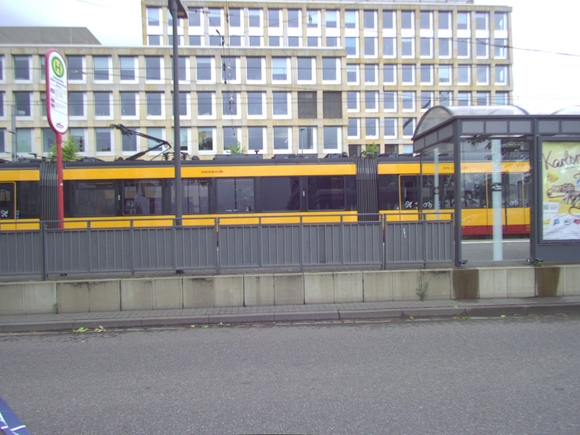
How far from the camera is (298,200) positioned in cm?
1401

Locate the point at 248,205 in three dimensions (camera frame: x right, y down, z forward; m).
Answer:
(-1.62, -0.45, 14.21)

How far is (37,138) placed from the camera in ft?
121

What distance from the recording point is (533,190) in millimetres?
6426

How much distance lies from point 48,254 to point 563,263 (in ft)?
28.8

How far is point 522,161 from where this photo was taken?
14.8 metres

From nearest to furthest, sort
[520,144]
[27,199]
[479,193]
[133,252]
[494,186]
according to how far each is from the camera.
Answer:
1. [133,252]
2. [494,186]
3. [520,144]
4. [27,199]
5. [479,193]

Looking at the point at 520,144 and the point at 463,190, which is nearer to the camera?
the point at 463,190

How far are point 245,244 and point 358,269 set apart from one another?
1955 mm

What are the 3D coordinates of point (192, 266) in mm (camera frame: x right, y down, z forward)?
(-1617, 794, 5934)

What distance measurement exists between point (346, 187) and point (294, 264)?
10.9 metres

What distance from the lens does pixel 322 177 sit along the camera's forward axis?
14.1 metres

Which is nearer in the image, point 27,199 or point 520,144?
point 520,144

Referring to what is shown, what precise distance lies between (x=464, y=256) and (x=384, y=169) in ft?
27.4

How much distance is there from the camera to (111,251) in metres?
5.87

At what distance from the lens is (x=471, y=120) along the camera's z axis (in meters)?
6.35

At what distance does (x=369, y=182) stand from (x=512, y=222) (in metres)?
5.88

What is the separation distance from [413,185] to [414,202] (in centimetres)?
265

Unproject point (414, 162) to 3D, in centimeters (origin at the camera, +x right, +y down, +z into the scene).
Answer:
(491, -213, 1450)

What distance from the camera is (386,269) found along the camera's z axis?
20.3ft

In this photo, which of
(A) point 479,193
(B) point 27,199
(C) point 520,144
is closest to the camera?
(C) point 520,144

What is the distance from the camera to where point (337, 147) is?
1593 inches
